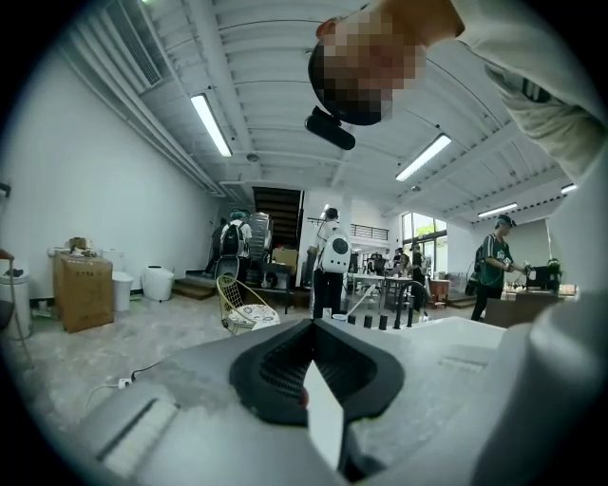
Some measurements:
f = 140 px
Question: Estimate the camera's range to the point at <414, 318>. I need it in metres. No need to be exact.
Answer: 2.2 m.

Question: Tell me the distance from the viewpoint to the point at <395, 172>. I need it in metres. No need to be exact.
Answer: 2.4 m, roughly.

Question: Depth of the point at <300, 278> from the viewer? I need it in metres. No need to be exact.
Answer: The depth is 3.0 m.

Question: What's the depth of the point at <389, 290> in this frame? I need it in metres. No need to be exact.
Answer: It's 3.0 m away.

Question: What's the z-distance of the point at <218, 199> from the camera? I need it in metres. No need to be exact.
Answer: I'd say 3.8 m.

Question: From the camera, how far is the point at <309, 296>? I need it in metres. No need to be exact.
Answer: 2.7 m, roughly.

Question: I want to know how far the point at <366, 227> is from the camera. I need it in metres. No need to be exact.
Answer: About 6.3 m.

